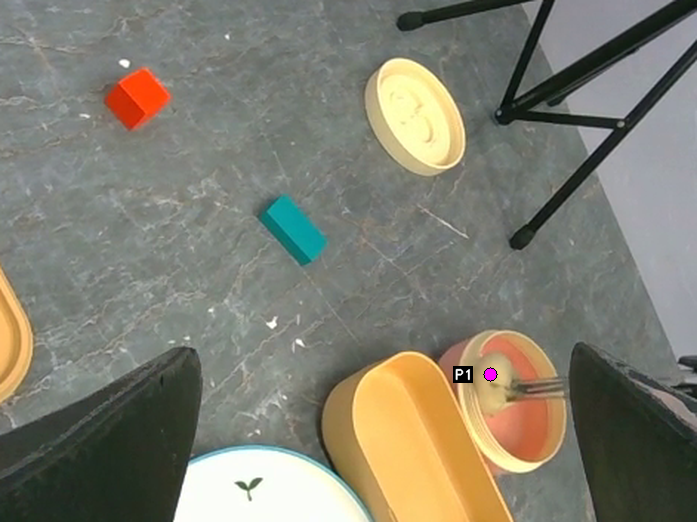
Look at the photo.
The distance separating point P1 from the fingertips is 39 centimeters.
